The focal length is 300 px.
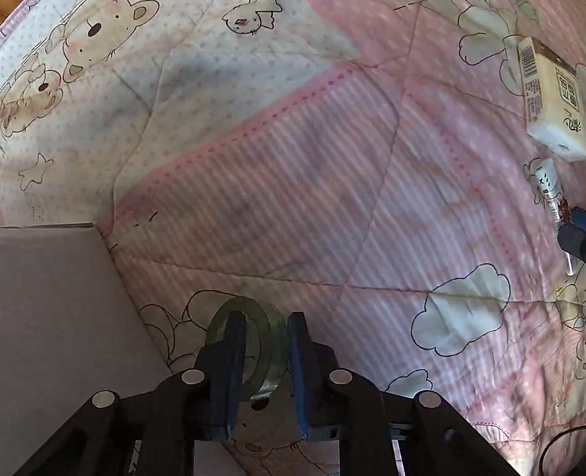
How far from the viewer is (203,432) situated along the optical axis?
0.203ft

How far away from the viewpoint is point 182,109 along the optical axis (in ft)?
0.435

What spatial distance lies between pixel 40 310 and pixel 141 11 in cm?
18.1

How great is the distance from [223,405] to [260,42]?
16.1 cm

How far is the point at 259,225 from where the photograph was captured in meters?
0.136

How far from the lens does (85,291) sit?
0.341ft

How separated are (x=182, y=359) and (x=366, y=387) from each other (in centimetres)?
10.7

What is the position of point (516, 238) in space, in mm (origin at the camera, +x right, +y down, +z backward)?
(135, 0, -139)

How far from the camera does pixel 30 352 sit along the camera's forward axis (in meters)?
0.060

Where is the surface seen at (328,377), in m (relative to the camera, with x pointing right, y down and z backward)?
(0.011, 0.040, -0.079)

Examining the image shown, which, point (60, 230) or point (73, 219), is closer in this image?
point (60, 230)

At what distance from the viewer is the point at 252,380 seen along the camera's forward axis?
0.118 m

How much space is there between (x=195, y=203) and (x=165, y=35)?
10.5 cm

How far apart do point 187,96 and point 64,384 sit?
141mm

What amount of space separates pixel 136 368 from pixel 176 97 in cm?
13.6

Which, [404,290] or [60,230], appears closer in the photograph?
[60,230]

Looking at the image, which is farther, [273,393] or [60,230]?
[273,393]

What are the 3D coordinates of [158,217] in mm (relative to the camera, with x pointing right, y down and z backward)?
(-67, -11, -135)

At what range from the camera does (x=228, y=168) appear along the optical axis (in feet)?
0.437

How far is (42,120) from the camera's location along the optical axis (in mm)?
129

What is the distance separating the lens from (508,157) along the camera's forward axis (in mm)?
137
